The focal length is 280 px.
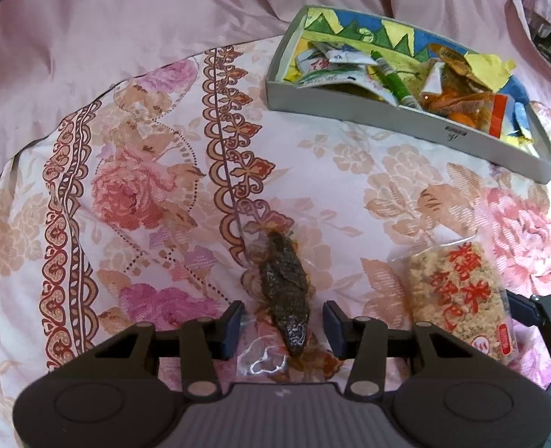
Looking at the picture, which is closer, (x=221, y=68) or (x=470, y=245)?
(x=470, y=245)

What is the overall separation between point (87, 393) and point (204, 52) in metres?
0.368

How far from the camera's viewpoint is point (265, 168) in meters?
0.217

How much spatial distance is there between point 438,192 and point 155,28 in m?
0.438

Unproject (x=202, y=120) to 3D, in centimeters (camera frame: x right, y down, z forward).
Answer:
(-6.9, -9.9, 24.3)

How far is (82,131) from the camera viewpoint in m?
0.231

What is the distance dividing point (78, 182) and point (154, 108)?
105 mm

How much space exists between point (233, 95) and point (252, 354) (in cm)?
24.2

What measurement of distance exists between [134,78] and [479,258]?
38.4 centimetres

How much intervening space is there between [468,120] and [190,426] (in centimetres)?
31.8

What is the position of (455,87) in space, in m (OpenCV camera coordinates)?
(0.194, -0.153, 0.228)

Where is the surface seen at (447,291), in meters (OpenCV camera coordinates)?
(0.112, 0.043, 0.151)

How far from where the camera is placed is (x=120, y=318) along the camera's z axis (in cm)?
15.6

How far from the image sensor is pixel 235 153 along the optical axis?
226 mm

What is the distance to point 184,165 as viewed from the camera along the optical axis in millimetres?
217

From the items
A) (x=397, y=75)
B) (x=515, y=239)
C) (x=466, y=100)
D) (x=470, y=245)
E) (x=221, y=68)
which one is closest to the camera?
(x=470, y=245)

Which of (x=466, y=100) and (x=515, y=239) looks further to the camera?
(x=466, y=100)

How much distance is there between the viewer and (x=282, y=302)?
0.148 meters

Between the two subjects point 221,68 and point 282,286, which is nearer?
point 282,286

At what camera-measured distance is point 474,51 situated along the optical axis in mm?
303

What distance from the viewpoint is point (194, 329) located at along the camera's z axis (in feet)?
0.289

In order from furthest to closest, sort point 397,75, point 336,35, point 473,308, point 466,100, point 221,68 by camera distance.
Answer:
point 336,35 → point 221,68 → point 397,75 → point 466,100 → point 473,308

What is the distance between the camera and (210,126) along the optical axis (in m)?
0.239
